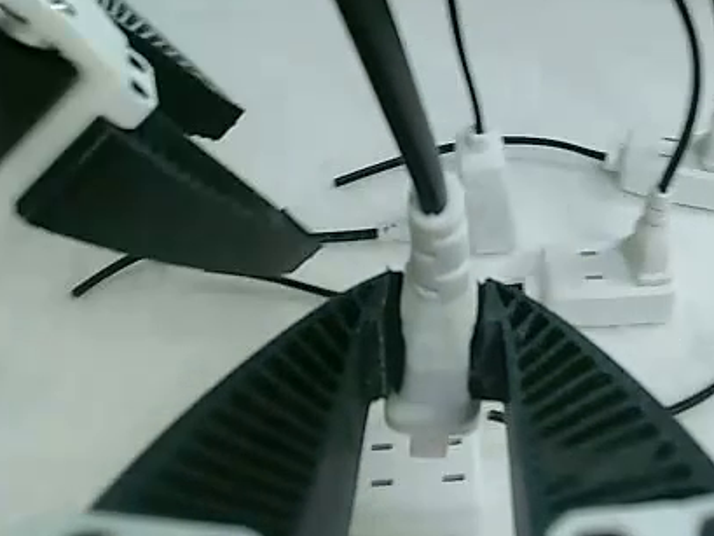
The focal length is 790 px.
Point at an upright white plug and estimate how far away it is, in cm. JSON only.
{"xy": [433, 250], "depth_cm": 11.5}
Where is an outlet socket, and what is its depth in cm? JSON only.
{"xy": [418, 482], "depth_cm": 25.5}
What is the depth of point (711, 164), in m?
0.340
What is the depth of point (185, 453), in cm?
8.6
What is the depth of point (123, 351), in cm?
29.9
